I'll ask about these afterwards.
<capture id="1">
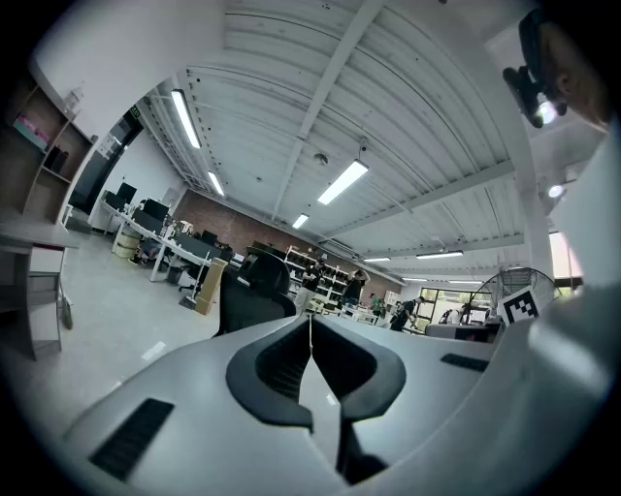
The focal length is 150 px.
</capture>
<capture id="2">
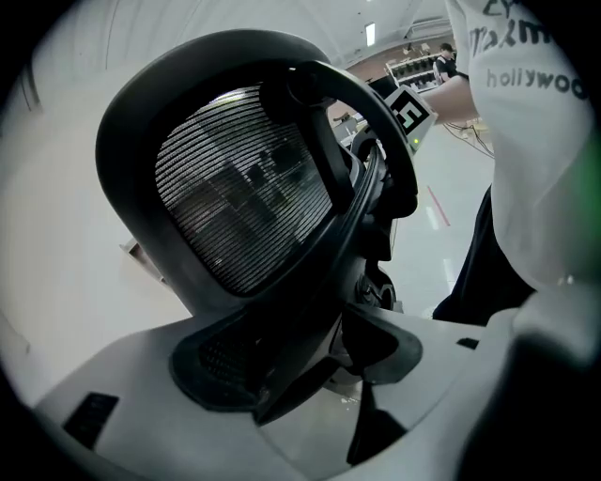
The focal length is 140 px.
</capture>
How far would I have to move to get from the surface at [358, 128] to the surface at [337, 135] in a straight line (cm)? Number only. 40
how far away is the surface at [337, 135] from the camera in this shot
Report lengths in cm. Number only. 207
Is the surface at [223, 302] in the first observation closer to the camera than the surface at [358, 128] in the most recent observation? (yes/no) Yes
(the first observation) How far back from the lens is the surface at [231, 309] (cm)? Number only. 72
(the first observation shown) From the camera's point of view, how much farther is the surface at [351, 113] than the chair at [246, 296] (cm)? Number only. 62
